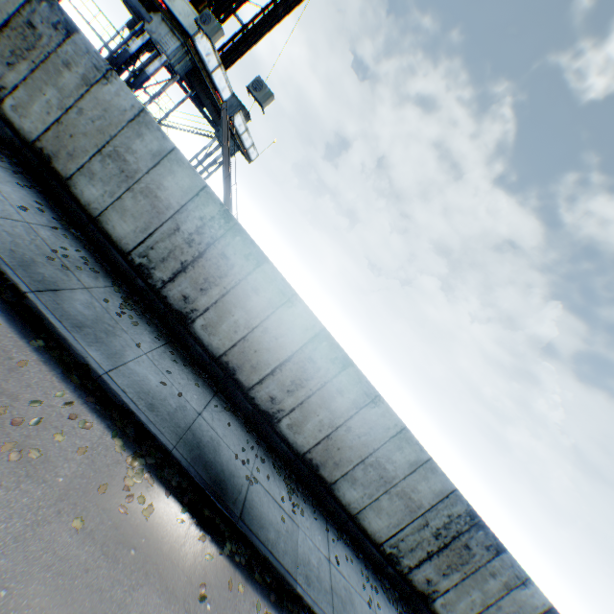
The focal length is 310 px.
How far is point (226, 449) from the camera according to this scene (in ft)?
23.3

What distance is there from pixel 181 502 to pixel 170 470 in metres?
0.57

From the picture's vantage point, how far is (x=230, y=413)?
8.34m

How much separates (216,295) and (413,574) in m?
10.1

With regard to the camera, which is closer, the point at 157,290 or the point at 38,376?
the point at 38,376

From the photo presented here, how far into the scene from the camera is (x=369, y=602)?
765 centimetres

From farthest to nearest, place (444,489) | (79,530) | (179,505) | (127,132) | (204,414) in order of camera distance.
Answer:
(444,489)
(127,132)
(204,414)
(179,505)
(79,530)

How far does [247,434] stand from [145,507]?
12.3ft

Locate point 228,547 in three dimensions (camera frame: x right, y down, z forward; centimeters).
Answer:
(-141, 432, 552)

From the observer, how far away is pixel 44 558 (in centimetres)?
336

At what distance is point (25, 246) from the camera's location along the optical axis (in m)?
6.11

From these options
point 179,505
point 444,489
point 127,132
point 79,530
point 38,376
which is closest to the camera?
point 79,530

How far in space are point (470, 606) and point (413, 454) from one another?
207 inches

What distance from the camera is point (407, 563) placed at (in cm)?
918

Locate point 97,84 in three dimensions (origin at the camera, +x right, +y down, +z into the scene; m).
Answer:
(-5.32, -5.63, 7.79)

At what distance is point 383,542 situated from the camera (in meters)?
9.11

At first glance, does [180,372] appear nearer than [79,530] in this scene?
No

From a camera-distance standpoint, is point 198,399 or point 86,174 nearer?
point 198,399

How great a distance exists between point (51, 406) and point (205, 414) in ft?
10.7

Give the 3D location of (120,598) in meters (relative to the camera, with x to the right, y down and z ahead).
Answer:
(-2.24, 3.49, 3.68)

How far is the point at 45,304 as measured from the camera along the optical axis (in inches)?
217

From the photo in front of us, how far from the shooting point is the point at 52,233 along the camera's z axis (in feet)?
23.4

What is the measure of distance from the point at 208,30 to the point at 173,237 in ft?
26.3
